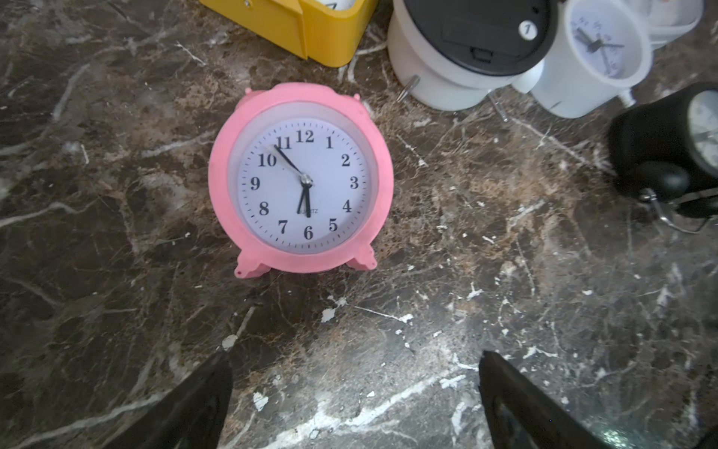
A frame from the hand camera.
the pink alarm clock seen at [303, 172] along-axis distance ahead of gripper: 0.091 m.
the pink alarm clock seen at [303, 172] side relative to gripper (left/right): Left.
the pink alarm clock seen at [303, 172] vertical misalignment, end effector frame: 0.044 m up.
